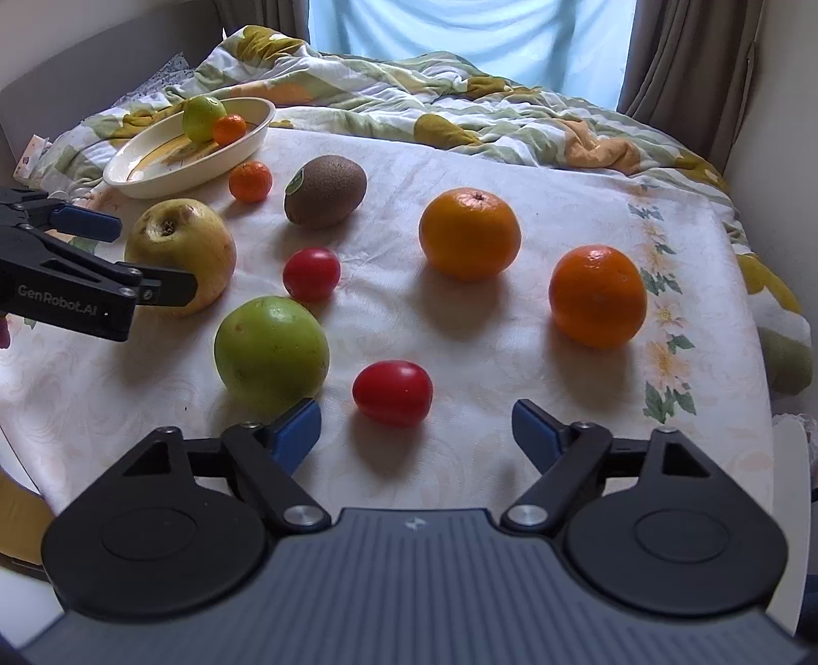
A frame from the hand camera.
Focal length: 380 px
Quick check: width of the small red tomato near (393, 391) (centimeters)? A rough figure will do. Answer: Around 3 cm
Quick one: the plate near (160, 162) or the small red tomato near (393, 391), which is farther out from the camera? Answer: The plate
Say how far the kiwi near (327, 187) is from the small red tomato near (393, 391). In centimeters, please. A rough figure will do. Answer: Around 15 cm
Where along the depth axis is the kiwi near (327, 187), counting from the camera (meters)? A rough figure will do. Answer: Around 0.23 m
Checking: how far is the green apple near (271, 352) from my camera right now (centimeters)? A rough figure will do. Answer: Around 14 cm
